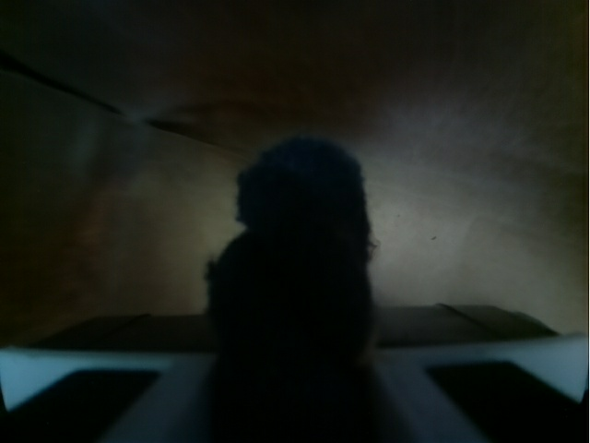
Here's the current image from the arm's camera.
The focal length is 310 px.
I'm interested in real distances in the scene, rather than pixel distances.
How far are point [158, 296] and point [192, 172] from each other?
Roughly 5.2 centimetres
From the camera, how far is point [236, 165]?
Roughly 11.5 centimetres
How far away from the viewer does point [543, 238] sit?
Roughly 9.6 centimetres
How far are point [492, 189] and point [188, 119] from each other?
Roughly 10.7 centimetres
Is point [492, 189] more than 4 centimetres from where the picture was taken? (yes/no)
Yes
